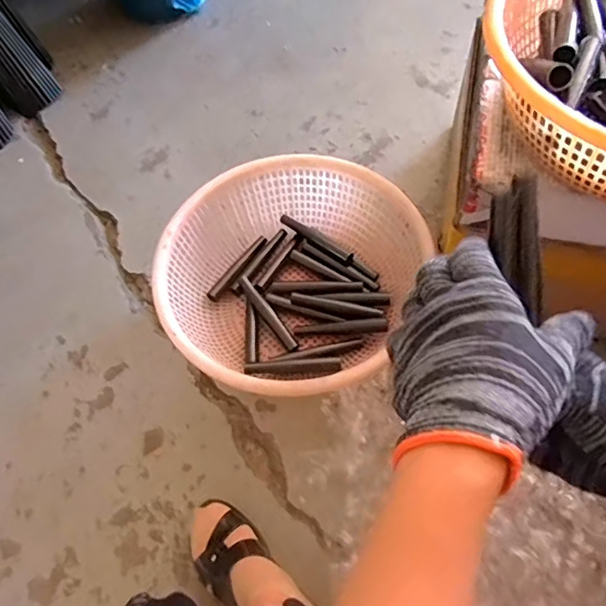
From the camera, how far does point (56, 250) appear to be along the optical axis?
3.099 ft

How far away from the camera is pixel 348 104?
43.27 inches

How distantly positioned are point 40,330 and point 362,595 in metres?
0.795

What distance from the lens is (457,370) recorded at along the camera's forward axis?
245mm

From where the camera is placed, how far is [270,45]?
47.04 inches

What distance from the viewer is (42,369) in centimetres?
82.7

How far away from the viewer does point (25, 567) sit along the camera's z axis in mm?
695

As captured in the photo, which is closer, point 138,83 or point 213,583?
point 213,583

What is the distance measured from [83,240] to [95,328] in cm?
18.9

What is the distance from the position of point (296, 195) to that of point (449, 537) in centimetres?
75.1

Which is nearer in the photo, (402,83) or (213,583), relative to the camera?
(213,583)

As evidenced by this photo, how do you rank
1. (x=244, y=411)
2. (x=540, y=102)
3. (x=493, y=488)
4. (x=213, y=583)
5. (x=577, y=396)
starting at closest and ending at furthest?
(x=493, y=488) < (x=577, y=396) < (x=540, y=102) < (x=213, y=583) < (x=244, y=411)

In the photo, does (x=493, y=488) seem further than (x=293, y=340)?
No

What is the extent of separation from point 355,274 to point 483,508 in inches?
26.49

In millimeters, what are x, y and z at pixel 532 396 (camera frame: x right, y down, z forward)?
(102, 41, 233)

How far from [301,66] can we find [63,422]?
87.2 centimetres

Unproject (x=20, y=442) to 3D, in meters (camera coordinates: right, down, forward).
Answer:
(-0.416, 0.206, 0.773)

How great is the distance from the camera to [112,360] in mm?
833

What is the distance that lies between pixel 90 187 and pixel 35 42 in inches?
15.01

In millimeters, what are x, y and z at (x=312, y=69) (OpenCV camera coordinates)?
(21, -516, 1155)

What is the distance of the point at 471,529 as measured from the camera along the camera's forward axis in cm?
20.7

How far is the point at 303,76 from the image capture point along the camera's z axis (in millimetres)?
1144

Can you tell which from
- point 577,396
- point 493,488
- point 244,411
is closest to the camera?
point 493,488
